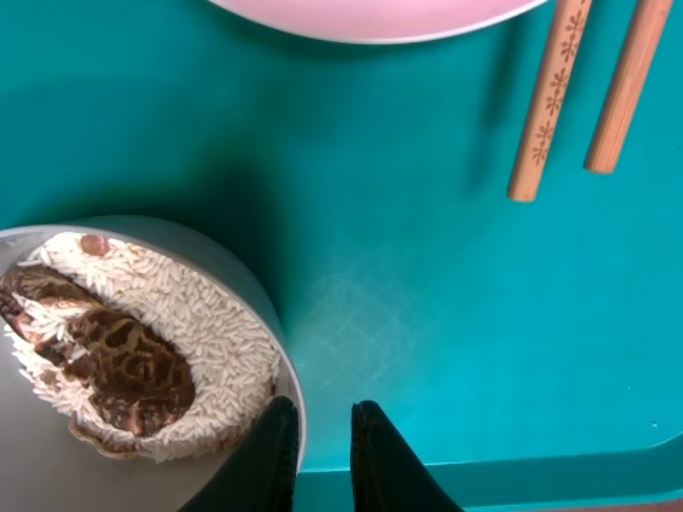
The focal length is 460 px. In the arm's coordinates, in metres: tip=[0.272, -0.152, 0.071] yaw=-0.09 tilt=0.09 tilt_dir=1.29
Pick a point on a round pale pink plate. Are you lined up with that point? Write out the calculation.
Round pale pink plate: pixel (373, 22)
Spot straight below the gripper: (319, 275)
Offset right in the image ~ 0.013 m
Offset up in the image ~ 0.080 m
Image right, in the arm's axes = (cos(yaw), sin(yaw)) = (cos(-0.09), sin(-0.09)) = (0.996, -0.090)
Image up, in the arm's axes = (-sin(yaw), cos(yaw)) = (0.090, 0.996)
Move = offset right * image right + offset up * image up = 0.013 * (0.996, -0.090) + 0.080 * (0.090, 0.996) = (0.020, 0.079) m
Goal = tip + move = (0.272, -0.152) + (0.020, 0.079) = (0.292, -0.073) m
Length of the move = sqrt(0.020**2 + 0.079**2) = 0.081 m
Lined up (within 0.02 m)? 0.081 >= 0.02, so no
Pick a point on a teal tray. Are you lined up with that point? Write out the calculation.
Teal tray: pixel (549, 332)
Spot straight below the gripper: (319, 275)
Offset right in the image ~ 0.088 m
Offset up in the image ~ -0.022 m
Image right, in the arm's axes = (cos(yaw), sin(yaw)) = (cos(-0.09), sin(-0.09)) = (0.996, -0.090)
Image up, in the arm's axes = (-sin(yaw), cos(yaw)) = (0.090, 0.996)
Move = offset right * image right + offset up * image up = 0.088 * (0.996, -0.090) + (-0.022) * (0.090, 0.996) = (0.086, -0.030) m
Goal = tip + move = (0.272, -0.152) + (0.086, -0.030) = (0.358, -0.182) m
Length of the move = sqrt(0.086**2 + (-0.030)**2) = 0.091 m
Lined up (within 0.02 m)? 0.091 >= 0.02, so no
